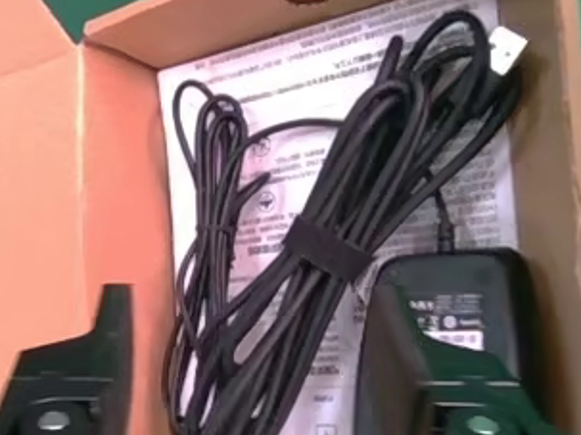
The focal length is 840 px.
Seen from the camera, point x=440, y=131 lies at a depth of 272 millimetres.
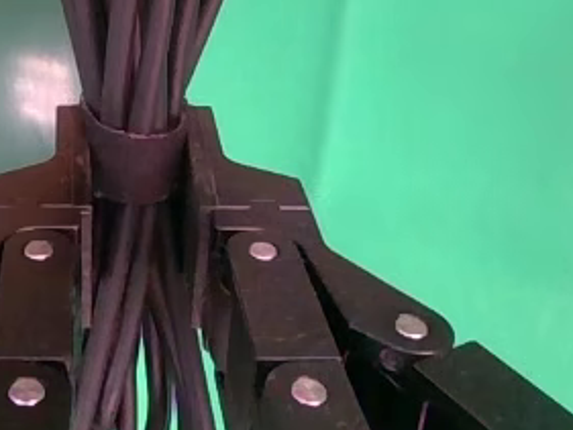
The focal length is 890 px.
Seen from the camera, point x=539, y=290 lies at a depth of 371 millimetres.
